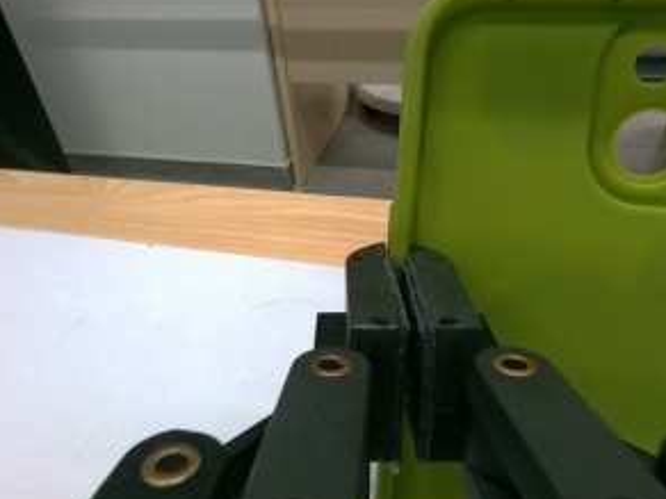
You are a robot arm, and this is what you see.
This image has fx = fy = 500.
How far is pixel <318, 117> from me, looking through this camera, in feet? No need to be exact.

5 feet

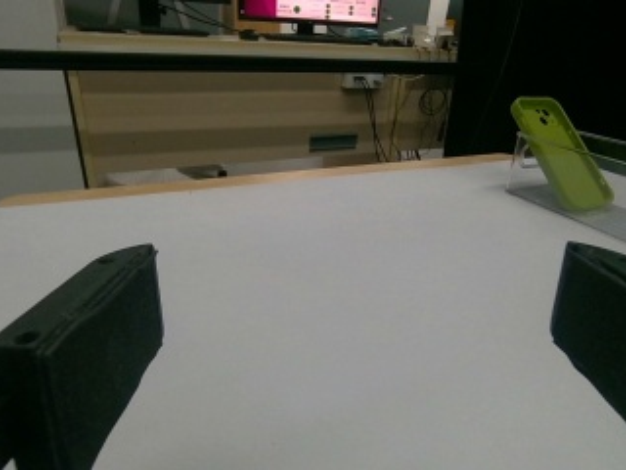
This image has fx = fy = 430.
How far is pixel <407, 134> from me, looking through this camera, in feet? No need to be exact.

6 feet

